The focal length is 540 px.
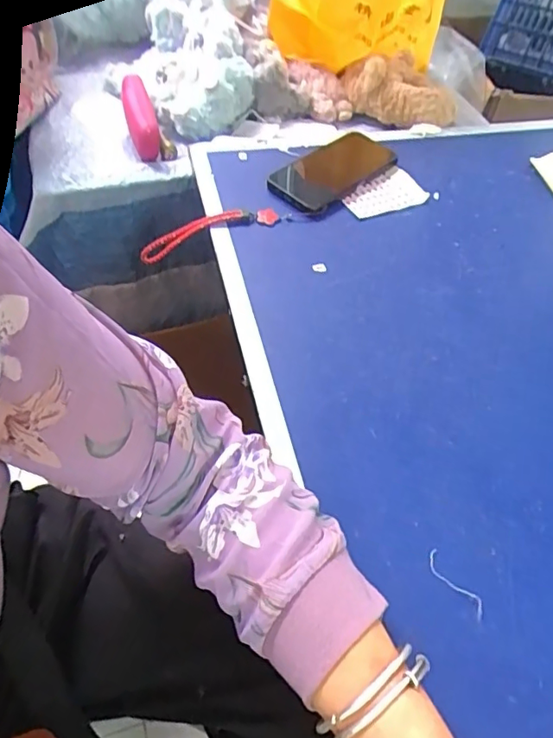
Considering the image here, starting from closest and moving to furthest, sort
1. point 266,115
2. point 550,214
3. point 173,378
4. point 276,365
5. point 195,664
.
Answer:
point 173,378
point 195,664
point 276,365
point 550,214
point 266,115

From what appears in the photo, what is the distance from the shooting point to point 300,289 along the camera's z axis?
53.2 centimetres

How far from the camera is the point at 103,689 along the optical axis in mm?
424

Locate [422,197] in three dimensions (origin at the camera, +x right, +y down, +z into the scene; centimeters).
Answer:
(17.0, -20.0, 62.5)

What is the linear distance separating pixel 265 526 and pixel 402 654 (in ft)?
0.34

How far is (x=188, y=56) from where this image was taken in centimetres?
70.2

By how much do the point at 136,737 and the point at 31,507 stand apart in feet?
1.57

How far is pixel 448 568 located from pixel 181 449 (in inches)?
8.04

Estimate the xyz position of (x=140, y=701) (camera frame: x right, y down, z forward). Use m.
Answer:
(-0.109, 0.265, 0.429)

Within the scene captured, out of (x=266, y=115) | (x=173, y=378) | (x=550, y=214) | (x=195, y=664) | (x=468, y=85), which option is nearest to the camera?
(x=173, y=378)

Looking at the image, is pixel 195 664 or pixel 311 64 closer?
pixel 195 664

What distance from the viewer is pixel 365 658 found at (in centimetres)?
28.3

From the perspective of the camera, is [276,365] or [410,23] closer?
[276,365]

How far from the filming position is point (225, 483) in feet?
1.14

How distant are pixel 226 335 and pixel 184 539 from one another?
52.8 cm

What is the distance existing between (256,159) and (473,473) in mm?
441

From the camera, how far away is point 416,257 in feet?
1.88

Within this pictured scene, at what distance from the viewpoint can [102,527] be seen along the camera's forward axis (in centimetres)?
46.1

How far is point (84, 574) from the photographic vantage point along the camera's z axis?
44.3 cm

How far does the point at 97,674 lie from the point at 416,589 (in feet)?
0.83

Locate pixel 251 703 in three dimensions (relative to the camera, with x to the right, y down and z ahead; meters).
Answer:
(-0.018, 0.243, 0.391)

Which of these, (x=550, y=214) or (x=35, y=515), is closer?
(x=35, y=515)

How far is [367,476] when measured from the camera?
418 mm
